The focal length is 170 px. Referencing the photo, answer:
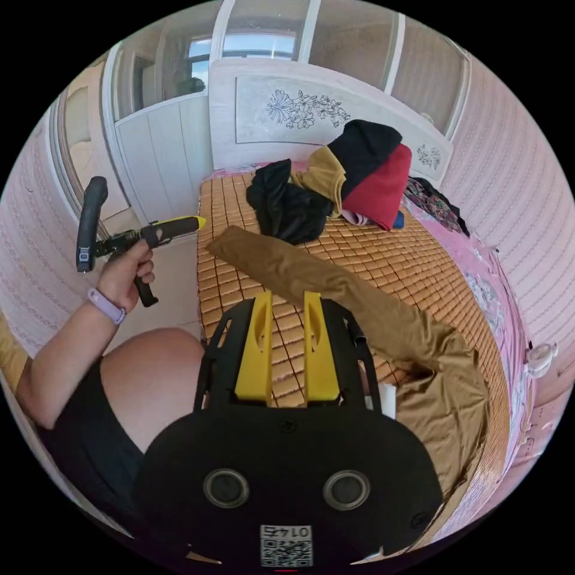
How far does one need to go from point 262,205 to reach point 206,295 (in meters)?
0.28

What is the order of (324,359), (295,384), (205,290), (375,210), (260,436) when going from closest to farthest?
(260,436), (324,359), (295,384), (205,290), (375,210)

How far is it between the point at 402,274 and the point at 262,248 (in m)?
0.35

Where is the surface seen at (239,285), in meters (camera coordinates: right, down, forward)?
(-0.094, -0.015, 0.307)

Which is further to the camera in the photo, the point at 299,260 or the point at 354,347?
the point at 299,260

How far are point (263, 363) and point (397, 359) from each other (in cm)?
29.5

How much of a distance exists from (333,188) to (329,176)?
38 mm

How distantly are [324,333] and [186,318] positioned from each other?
99.1 cm

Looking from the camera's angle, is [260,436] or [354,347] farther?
[354,347]

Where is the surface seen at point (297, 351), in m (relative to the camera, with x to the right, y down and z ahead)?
(0.014, 0.093, 0.259)

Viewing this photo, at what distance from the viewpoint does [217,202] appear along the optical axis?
0.45 meters

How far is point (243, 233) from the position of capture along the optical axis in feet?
1.22

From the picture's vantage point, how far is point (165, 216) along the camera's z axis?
0.92 meters

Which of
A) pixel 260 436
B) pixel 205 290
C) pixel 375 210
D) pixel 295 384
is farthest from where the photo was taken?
pixel 375 210

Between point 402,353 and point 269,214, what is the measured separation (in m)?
0.43

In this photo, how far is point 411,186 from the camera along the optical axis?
613 mm

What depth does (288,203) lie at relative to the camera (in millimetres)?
405

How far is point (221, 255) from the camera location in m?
0.34

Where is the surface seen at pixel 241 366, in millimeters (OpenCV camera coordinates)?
(-21, 32, 68)

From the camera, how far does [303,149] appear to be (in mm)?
621

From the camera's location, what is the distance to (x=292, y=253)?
350 millimetres

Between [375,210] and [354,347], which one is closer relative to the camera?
[354,347]

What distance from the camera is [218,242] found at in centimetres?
35.7
